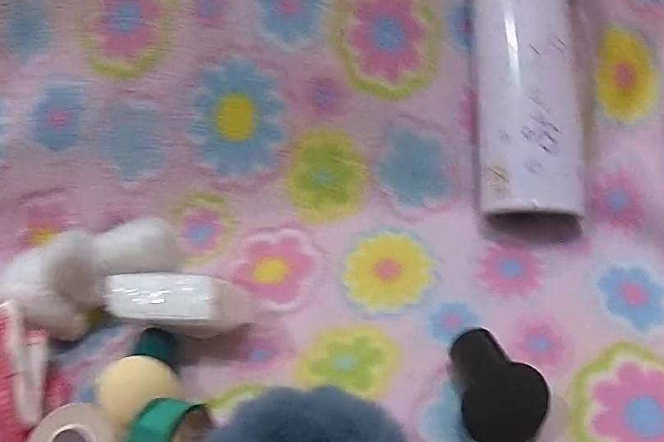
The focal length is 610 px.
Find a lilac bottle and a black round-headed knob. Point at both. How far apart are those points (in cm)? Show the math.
Lilac bottle: at (531, 135), depth ≈ 31.6 cm
Black round-headed knob: at (504, 397), depth ≈ 23.7 cm
Difference in the image plane ≈ 13.9 cm
Depth difference = 31.6 - 23.7 = 7.9 cm
Straight-line distance = √(difference in the image plane² + depth difference²) = √(13.9² + 7.9²) = 16.0 cm
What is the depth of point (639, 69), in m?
0.32
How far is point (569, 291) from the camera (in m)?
0.31
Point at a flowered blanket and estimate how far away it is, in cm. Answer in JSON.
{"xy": [217, 28], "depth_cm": 35.0}
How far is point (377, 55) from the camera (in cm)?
35.4
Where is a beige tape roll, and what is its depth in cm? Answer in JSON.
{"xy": [72, 437], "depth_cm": 24.1}
